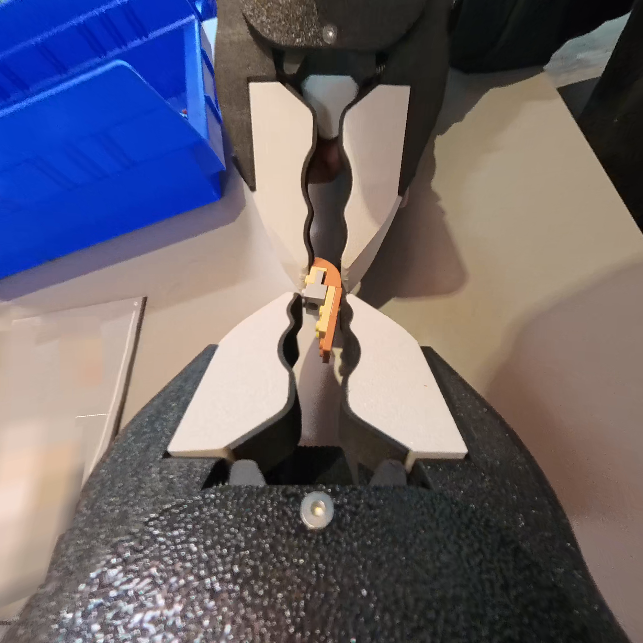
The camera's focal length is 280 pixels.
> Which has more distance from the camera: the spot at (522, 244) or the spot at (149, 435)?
spot at (522, 244)
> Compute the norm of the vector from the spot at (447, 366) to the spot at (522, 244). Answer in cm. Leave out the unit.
13.0
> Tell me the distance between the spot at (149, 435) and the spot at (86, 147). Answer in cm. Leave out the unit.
20.5
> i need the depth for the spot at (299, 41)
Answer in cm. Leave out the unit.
10.5
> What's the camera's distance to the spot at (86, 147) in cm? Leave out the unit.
17.4
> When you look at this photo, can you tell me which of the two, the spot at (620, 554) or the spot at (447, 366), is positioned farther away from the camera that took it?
spot at (620, 554)
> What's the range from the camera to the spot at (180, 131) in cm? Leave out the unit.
17.8
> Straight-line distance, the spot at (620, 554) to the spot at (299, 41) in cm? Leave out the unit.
23.5
